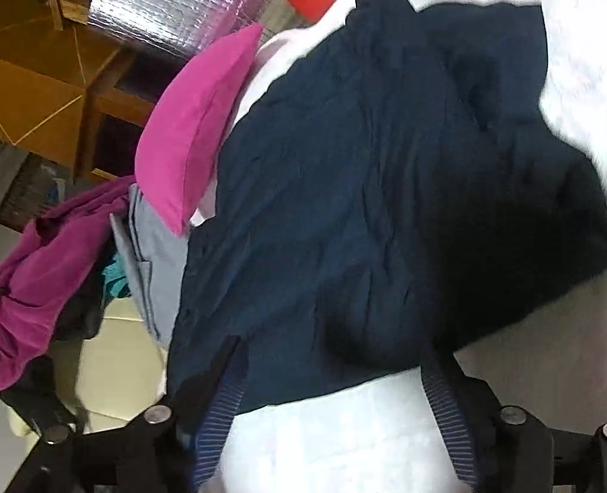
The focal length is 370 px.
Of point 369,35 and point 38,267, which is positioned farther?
point 38,267

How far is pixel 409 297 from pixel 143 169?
2.136 feet

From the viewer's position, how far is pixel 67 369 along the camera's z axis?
777mm

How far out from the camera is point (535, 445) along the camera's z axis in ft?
0.189

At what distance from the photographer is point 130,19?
33.32 inches

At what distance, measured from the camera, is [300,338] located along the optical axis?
200 millimetres

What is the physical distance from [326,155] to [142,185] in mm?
546

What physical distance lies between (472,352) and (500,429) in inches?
3.70

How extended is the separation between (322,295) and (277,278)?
0.145 feet

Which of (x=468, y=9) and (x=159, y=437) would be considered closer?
(x=159, y=437)

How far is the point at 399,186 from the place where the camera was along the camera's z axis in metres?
0.167

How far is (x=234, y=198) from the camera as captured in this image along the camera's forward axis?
0.345 metres

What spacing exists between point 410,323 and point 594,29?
0.634ft

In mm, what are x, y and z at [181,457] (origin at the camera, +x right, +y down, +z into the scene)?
(-29, 48, 71)

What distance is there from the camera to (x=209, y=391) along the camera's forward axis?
8.9 centimetres

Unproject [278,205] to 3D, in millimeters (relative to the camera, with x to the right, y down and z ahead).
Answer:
(-18, -29, 258)

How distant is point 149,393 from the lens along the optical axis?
750mm

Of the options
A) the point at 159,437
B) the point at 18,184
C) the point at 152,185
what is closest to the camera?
the point at 159,437

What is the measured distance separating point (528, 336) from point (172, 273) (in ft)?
2.460

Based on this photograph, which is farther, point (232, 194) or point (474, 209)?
point (232, 194)

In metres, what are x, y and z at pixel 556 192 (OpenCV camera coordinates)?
(0.089, -0.019, 0.106)

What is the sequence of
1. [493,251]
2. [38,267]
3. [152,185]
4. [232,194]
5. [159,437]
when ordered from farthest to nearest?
[38,267] > [152,185] > [232,194] > [493,251] > [159,437]

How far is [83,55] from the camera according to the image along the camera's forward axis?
34.77 inches
